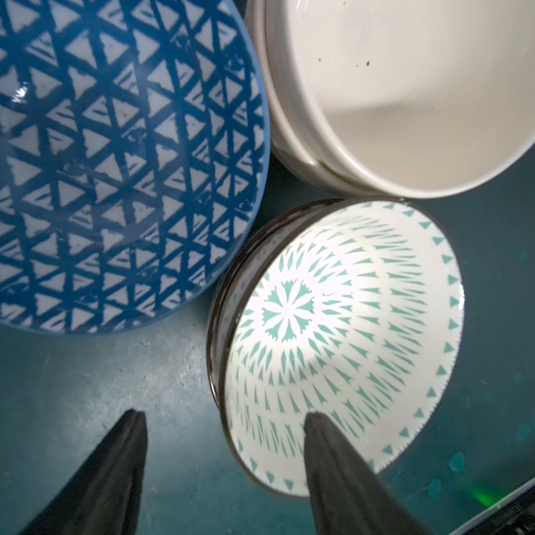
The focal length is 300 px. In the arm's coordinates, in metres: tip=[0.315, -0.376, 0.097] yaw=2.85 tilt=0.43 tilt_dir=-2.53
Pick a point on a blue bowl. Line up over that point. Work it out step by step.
Blue bowl: pixel (51, 136)
Going straight down, the gripper lands at: (220, 411)
Error right in the image ≈ -0.058 m
Error up in the image ≈ 0.092 m
Image right, in the arm's axes = (cos(yaw), sin(yaw)) = (cos(2.85), sin(2.85)) = (-0.958, 0.287)
Image up, in the arm's axes = (-sin(yaw), cos(yaw)) = (-0.287, -0.958)
Move = error right × image right + error up × image up = -0.058 × (-0.958, 0.287) + 0.092 × (-0.287, -0.958) = (0.029, -0.105) m
Goal = tip + move = (0.315, -0.376) + (0.029, -0.105) = (0.344, -0.481) m
Distance to move = √(0.029² + (-0.105)²) = 0.109 m
Lined up to begin with (within 0.02 m)? 0.109 ≥ 0.02, so no
